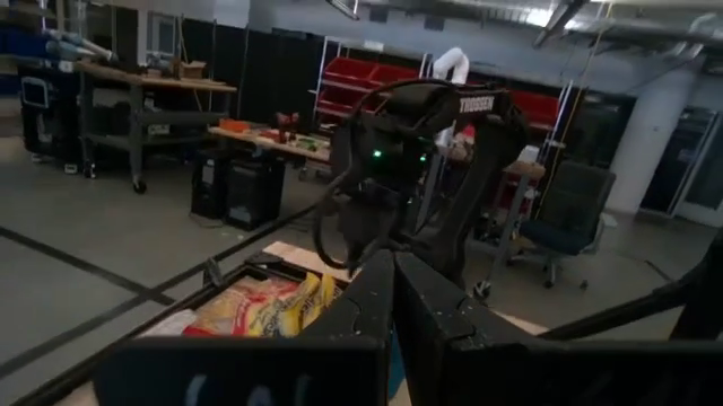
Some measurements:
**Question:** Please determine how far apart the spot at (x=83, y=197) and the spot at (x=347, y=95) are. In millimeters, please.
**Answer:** 2981 mm

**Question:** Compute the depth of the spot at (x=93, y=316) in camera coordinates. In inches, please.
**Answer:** 71 in

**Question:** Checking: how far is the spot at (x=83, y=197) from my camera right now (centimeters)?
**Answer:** 305 cm

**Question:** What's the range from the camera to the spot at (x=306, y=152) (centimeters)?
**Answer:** 300 cm

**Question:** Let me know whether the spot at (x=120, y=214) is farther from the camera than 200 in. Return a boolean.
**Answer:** false

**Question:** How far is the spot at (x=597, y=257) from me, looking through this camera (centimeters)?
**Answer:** 407 cm

